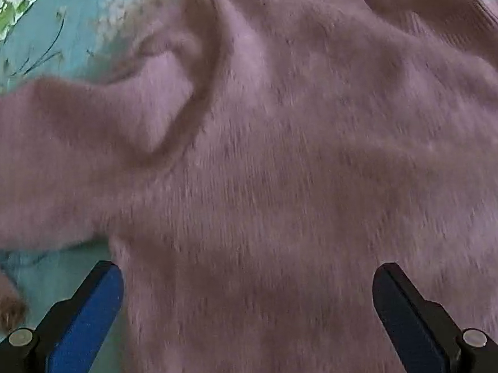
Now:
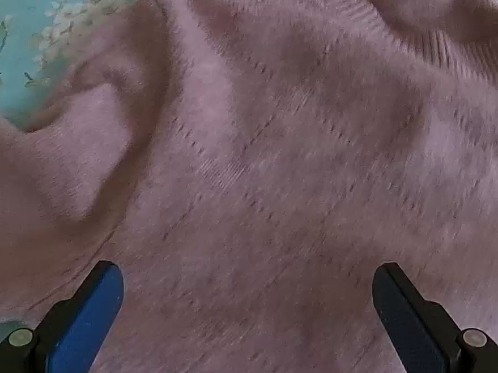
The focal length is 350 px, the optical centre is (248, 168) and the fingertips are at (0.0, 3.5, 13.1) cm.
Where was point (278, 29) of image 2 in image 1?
[295, 12]
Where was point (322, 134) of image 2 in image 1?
[332, 81]
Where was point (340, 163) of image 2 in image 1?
[347, 100]
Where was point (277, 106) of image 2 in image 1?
[299, 63]
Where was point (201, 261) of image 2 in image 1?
[255, 167]
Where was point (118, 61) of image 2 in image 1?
[177, 35]
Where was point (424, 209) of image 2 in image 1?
[412, 130]
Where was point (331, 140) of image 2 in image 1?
[339, 84]
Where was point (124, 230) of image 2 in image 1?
[194, 149]
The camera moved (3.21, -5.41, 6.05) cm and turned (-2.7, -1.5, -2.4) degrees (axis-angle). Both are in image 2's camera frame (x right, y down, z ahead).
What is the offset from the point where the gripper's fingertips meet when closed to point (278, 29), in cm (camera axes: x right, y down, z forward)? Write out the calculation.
Same point in image 1: (295, 12)
Lens distortion: too large to triangulate
Estimated depth ≈ 18.9 cm
Right of the camera ≈ 1.7 cm
Down from the camera ≈ -7.9 cm
From the fingertips = (right, down, depth) - fingertips = (1.7, -7.9, 18.9) - (0.0, 3.5, 13.1) = (1.7, -11.4, 5.8) cm
Would closing now pinch that exact spot? no
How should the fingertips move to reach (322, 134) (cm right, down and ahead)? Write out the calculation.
Same point in image 1: (332, 81)
Lens distortion: too large to triangulate
Estimated depth ≈ 17.5 cm
Right of the camera = (x - centre x) · depth / focal length = (322 - 248) · 17.5 / 350 = 3.7 cm
Down from the camera = (y - centre y) · depth / focal length = (134 - 168) · 17.5 / 350 = -1.7 cm
From the fingertips = (right, down, depth) - fingertips = (3.7, -1.7, 17.5) - (0.0, 3.5, 13.1) = (3.7, -5.2, 4.4) cm
Would closing now pinch that exact spot? no
